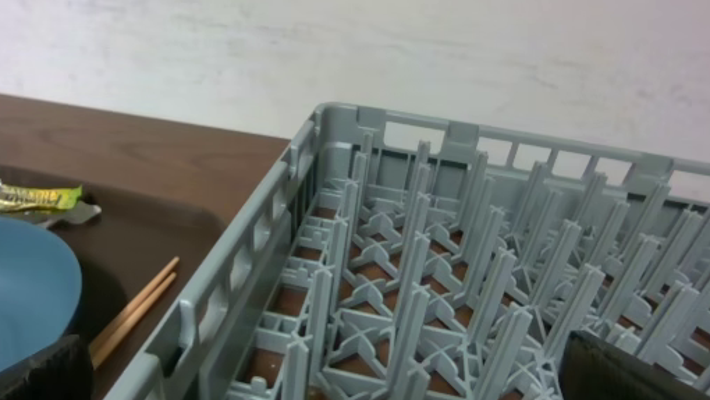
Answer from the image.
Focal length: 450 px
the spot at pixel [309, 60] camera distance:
58.3 centimetres
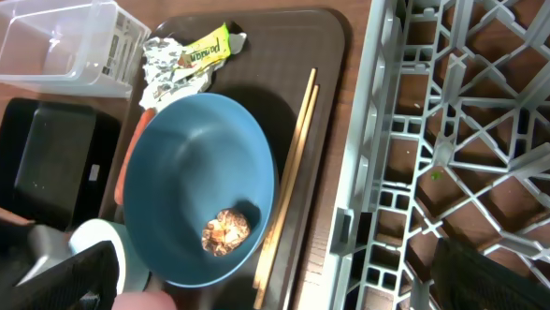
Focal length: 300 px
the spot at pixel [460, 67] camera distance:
19.2 centimetres
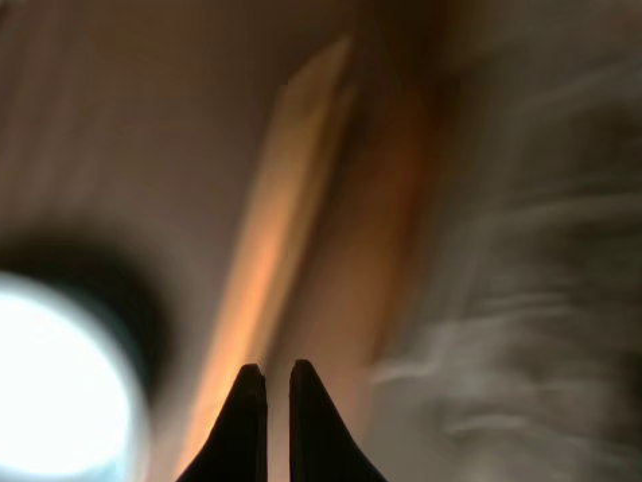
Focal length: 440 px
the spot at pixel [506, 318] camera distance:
22.4 centimetres
